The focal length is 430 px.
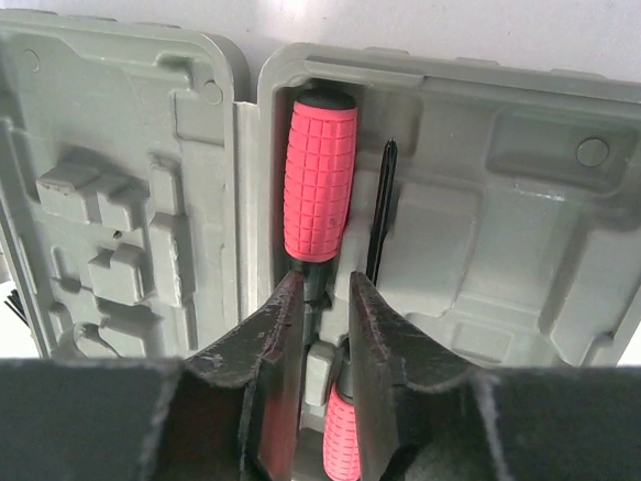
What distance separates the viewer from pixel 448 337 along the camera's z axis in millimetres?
166

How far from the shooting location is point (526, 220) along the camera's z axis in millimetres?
133

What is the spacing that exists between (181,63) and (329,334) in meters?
0.116

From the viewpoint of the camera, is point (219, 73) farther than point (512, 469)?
Yes

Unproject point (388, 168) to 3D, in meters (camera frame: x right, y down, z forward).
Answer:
(0.021, -0.022, 0.133)

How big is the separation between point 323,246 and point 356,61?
5.9 centimetres

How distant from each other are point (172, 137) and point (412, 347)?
0.423 ft

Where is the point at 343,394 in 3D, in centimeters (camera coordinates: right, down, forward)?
(1.0, 6.4, 17.9)

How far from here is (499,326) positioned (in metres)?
0.157

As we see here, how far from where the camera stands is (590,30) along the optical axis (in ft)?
0.373

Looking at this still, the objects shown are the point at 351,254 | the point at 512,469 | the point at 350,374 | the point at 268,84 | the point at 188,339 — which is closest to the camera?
the point at 512,469

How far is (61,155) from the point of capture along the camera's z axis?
0.190m

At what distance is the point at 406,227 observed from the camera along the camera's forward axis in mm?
140

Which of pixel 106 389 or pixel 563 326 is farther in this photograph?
pixel 563 326

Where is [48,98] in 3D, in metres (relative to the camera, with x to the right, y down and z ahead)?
(-0.114, -0.060, 0.180)

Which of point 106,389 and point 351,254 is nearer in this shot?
point 106,389

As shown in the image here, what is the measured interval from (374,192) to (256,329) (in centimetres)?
6.7

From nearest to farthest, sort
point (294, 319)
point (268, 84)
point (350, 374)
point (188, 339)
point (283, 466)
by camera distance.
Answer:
point (283, 466) < point (294, 319) < point (268, 84) < point (350, 374) < point (188, 339)

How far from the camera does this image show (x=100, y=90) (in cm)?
17.0

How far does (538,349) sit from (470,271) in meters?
0.039

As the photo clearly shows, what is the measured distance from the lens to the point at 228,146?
0.473 feet

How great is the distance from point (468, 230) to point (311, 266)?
2.13 inches

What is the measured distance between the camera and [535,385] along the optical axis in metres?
0.033
